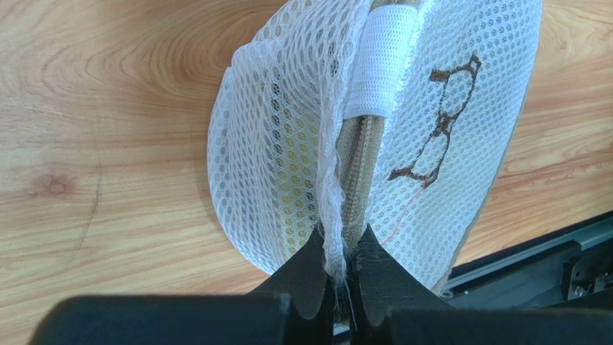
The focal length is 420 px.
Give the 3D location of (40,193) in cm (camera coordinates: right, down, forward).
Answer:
(-11.7, 0.9, 19.4)

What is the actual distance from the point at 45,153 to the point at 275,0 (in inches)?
5.01

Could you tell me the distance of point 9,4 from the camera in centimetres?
17.2

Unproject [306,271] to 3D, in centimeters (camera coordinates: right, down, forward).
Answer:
(0.0, 2.1, 9.0)

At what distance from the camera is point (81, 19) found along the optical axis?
7.19 inches

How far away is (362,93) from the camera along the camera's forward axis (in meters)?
0.102

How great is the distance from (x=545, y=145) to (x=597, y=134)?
77 mm

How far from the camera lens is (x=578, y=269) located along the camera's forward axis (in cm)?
39.5

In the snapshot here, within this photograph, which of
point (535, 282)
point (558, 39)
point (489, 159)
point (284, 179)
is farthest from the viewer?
point (535, 282)

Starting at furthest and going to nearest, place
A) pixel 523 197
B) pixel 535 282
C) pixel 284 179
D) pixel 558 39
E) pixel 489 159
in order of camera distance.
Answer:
pixel 535 282
pixel 523 197
pixel 558 39
pixel 489 159
pixel 284 179

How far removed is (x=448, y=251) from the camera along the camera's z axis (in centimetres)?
18.8

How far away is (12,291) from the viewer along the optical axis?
201 mm

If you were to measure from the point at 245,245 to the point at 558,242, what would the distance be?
0.333m

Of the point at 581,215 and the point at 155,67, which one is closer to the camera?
the point at 155,67

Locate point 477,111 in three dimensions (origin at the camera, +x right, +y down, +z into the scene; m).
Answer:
(0.070, -0.025, 0.163)

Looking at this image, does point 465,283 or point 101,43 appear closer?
point 101,43

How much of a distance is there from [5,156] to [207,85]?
0.089 metres

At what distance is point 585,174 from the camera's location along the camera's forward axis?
1.219ft

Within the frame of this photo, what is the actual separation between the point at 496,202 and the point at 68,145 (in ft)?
0.966

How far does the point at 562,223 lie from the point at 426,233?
278 mm

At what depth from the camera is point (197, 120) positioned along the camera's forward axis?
0.699ft

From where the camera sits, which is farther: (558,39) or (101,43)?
(558,39)

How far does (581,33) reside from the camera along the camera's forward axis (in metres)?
0.317
